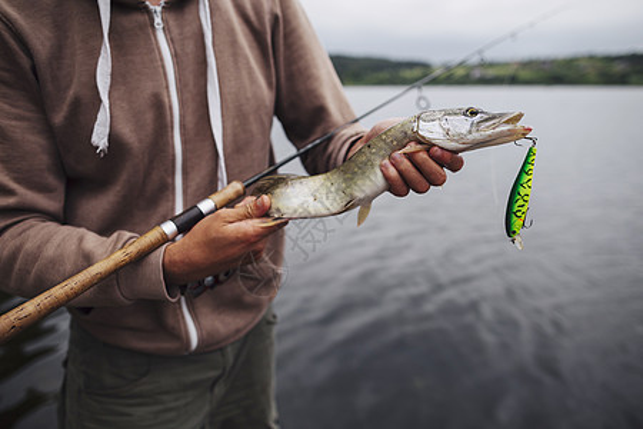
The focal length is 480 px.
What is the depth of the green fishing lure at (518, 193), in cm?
52.9
